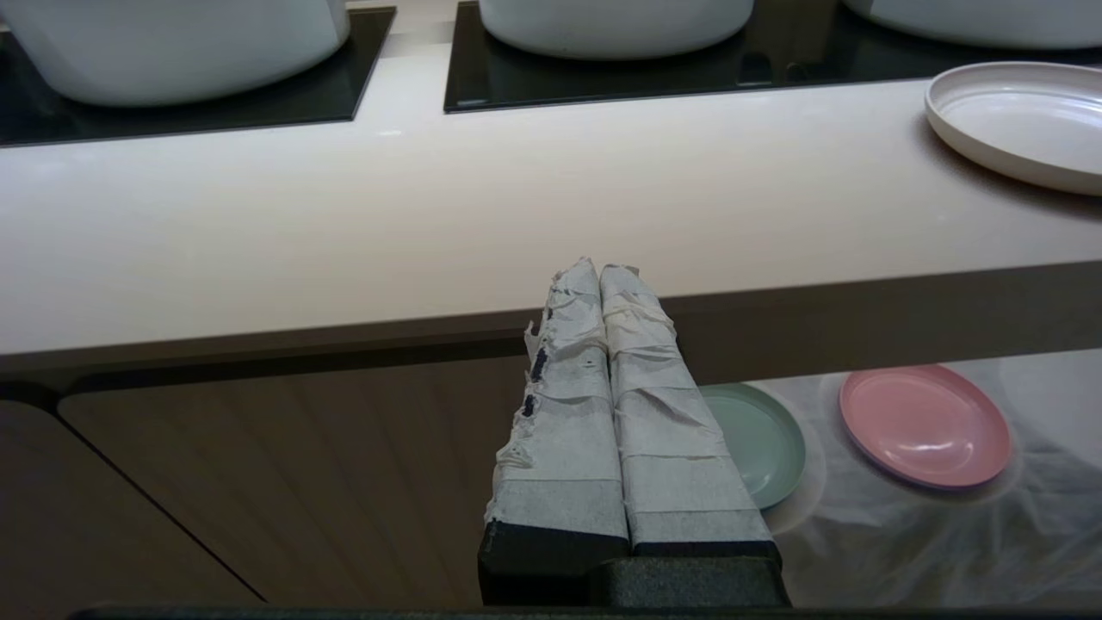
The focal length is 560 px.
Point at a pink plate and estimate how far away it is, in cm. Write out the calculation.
Location: (924, 420)
Edges: (851, 434), (1004, 421)
Span in the image = √((1004 - 851)² + (434 - 421)²) = 154 px
Actual span ≈ 19.8 cm
Distance from the camera = focal length × actual span / span in the image = 560 × 19.8 / 154 = 72.0 cm
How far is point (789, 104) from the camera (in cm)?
50.1
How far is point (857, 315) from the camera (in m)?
0.355
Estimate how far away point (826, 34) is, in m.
0.618
